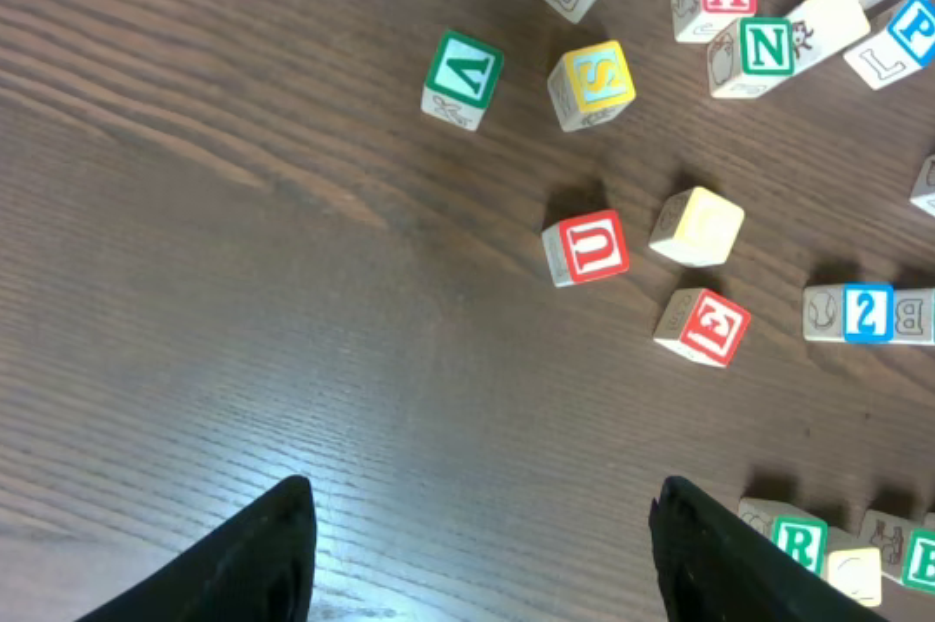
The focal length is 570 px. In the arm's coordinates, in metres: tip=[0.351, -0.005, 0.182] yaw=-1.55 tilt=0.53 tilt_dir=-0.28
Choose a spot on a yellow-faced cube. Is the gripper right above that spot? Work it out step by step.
Yellow-faced cube: at (697, 224)
Going straight down, the gripper lands at: (413, 393)
Offset right in the image ~ 0.134 m
Offset up in the image ~ 0.085 m
Image right, in the arm's axes = (cos(yaw), sin(yaw)) = (cos(-1.55), sin(-1.55)) = (0.021, -1.000)
Image up, in the arm's axes = (-sin(yaw), cos(yaw)) = (1.000, 0.021)
Move = offset right * image right + offset up * image up = 0.134 * (0.021, -1.000) + 0.085 * (1.000, 0.021) = (0.088, -0.132) m
Target = tip + move = (0.351, -0.005) + (0.088, -0.132) = (0.439, -0.137) m
Distance to move = sqrt(0.088**2 + (-0.132)**2) = 0.159 m
Lined up (within 0.02 m)? 0.159 >= 0.02, so no
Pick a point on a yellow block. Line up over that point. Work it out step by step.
Yellow block: at (598, 68)
Going straight down, the gripper lands at: (413, 393)
Offset right in the image ~ 0.083 m
Offset up in the image ~ 0.157 m
Image right, in the arm's axes = (cos(yaw), sin(yaw)) = (cos(-1.55), sin(-1.55)) = (0.021, -1.000)
Image up, in the arm's axes = (-sin(yaw), cos(yaw)) = (1.000, 0.021)
Move = offset right * image right + offset up * image up = 0.083 * (0.021, -1.000) + 0.157 * (1.000, 0.021) = (0.159, -0.080) m
Target = tip + move = (0.351, -0.005) + (0.159, -0.080) = (0.510, -0.085) m
Distance to move = sqrt(0.159**2 + (-0.080)**2) = 0.178 m
Lined up to begin with (within 0.02 m)? 0.178 >= 0.02, so no
